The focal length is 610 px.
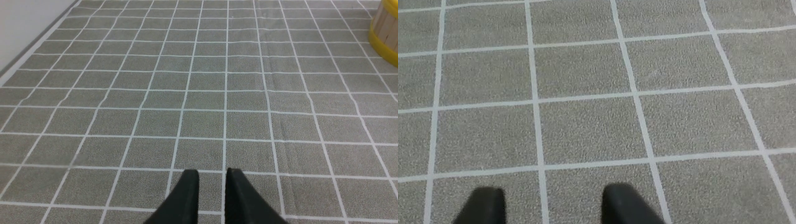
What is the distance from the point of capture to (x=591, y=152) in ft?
0.877

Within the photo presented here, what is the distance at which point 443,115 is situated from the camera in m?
0.279

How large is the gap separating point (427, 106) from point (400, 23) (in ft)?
0.213

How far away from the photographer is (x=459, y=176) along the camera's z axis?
257 mm

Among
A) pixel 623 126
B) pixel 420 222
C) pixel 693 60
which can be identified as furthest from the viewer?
pixel 693 60

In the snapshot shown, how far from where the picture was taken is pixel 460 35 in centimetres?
31.5

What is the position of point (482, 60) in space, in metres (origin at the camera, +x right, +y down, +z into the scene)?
(-0.057, -0.026, 0.303)

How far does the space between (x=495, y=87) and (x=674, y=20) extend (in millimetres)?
102

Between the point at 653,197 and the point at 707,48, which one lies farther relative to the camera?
the point at 707,48

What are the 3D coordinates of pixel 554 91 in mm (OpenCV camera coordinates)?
(-20, -10, 291)

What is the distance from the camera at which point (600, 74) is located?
0.979 feet

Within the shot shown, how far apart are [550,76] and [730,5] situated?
0.107 metres

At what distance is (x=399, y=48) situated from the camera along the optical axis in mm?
307

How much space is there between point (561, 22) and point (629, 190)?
219 mm

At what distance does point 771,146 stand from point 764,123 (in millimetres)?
13

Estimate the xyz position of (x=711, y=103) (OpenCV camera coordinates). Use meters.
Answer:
(0.052, -0.004, 0.288)

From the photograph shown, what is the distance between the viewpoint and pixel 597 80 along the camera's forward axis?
0.970 feet

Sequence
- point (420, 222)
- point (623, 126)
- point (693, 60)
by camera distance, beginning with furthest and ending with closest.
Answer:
point (693, 60) → point (623, 126) → point (420, 222)

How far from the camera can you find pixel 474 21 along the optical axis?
32.3 cm

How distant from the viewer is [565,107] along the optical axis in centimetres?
28.4

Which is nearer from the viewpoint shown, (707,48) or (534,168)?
(534,168)

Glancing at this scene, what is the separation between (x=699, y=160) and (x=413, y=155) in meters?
0.122

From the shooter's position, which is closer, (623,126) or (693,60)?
(623,126)
